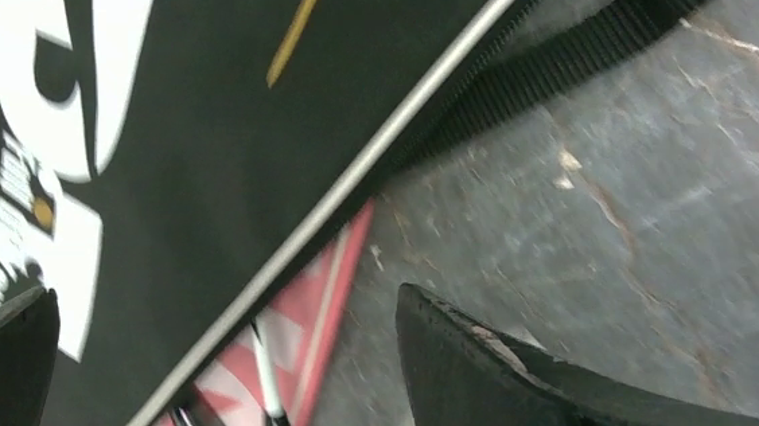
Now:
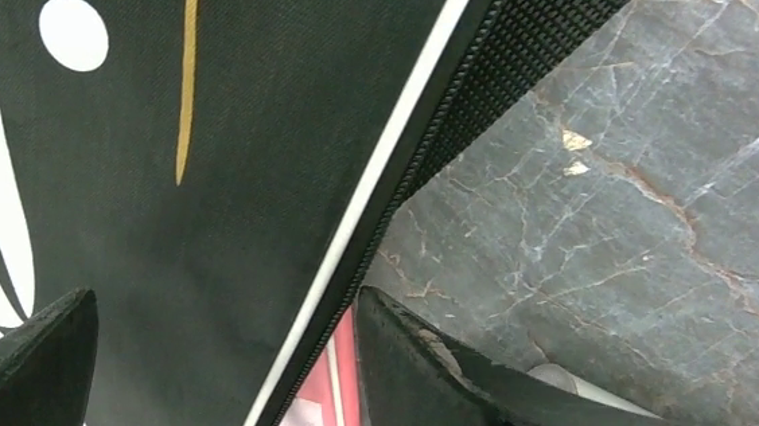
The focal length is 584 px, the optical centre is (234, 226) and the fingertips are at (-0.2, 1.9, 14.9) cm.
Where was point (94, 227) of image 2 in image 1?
[186, 105]
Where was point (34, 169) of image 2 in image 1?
[159, 47]
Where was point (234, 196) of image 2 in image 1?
[306, 102]
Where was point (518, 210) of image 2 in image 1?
[512, 206]
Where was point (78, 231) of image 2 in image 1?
[171, 105]
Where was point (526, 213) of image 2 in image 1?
[518, 209]
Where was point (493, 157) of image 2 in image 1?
[507, 159]
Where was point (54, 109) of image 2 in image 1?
[195, 4]
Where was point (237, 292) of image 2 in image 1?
[278, 180]
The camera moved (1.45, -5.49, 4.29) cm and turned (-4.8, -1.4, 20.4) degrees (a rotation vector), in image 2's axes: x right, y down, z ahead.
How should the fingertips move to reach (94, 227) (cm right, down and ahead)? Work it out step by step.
In image 1: (186, 105)
Lens distortion: small
Without the rotation = (186, 105) rotated by (4.8, 1.4, -20.4) degrees = (151, 77)
Shift in y = 77 − 227 = -150 px
Pixels from centre = 77 − 226 = -149 px
Depth = (focal length × move down − pixels from centre × move ahead) / shift = (584 × (-5.49) − (-149) × 4.29) / (-150) = (-3206.16 − (-639.21)) / (-150) = -2566.95 / (-150) = 17.1 cm
Right of the camera = (x − centre x) × depth / focal length = (94 − 234) × 17.1 / 584 = -4.1 cm
Down from the camera = (y − centre y) × depth / focal length = (227 − 226) × 17.1 / 584 = 0.0 cm
From the fingertips = (right, down, depth) − fingertips = (-4.1, 0.0, 17.1) − (-0.2, 1.9, 14.9) = (-3.9, -1.9, 2.2) cm
Between the fingers? no
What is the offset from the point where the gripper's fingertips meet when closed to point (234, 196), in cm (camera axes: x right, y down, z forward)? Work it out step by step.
In image 1: (306, 102)
Lens distortion: small
Without the rotation = (306, 102) rotated by (4.8, 1.4, -20.4) degrees = (264, 30)
Shift in y = 30 − 196 = -166 px
Pixels from centre = 30 − 226 = -196 px
Depth = (focal length × move down − pixels from centre × move ahead) / shift = (584 × (-5.49) − (-196) × 4.29) / (-166) = (-3206.16 − (-840.84)) / (-166) = -2365.32 / (-166) = 14.2 cm
Right of the camera = (x − centre x) × depth / focal length = (234 − 234) × 14.2 / 584 = 0.0 cm
Down from the camera = (y − centre y) × depth / focal length = (196 − 226) × 14.2 / 584 = -0.7 cm
From the fingertips = (right, down, depth) − fingertips = (0.0, -0.7, 14.2) − (-0.2, 1.9, 14.9) = (0.2, -2.6, -0.7) cm
Between the fingers? no
